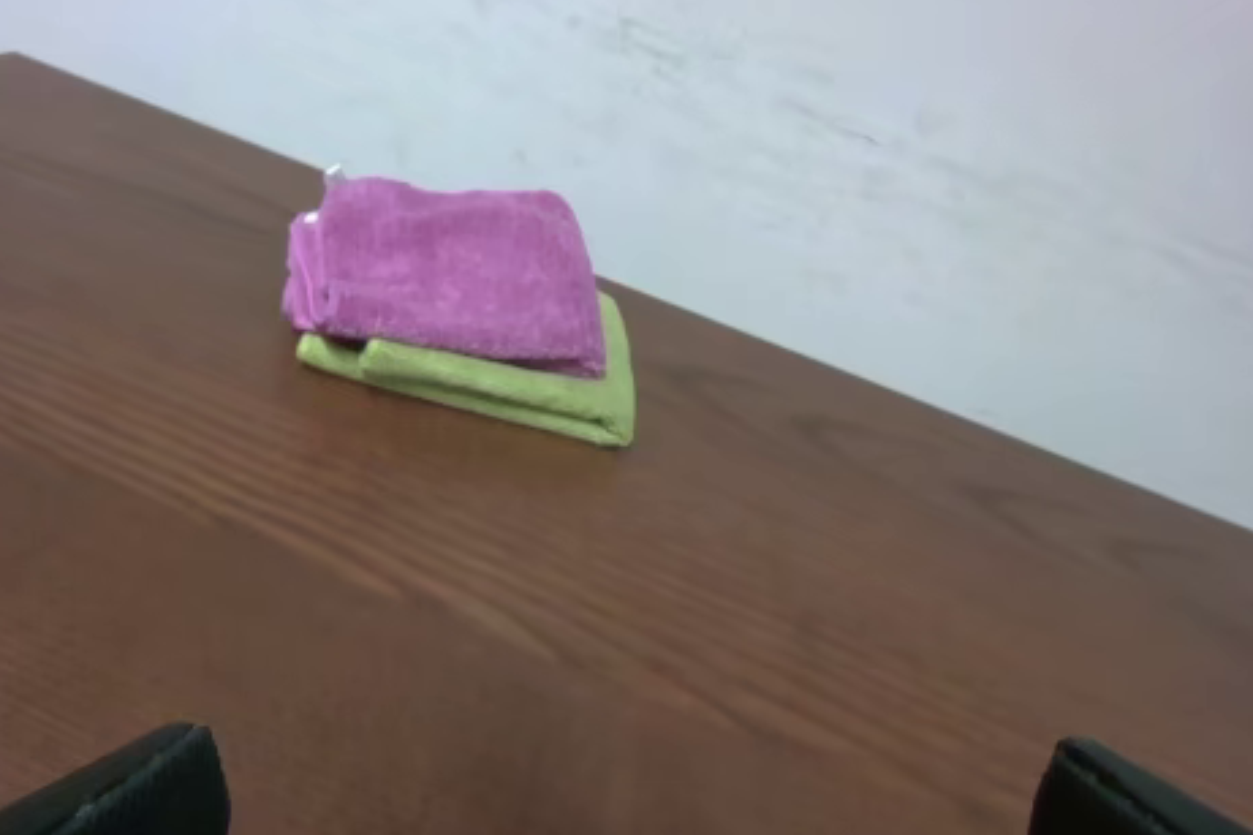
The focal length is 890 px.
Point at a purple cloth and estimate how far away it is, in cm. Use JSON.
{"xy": [428, 270], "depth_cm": 44.6}
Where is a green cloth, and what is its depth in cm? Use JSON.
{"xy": [572, 406], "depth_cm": 43.8}
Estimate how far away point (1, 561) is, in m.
0.289
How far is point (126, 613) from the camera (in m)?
0.288
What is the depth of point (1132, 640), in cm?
46.0
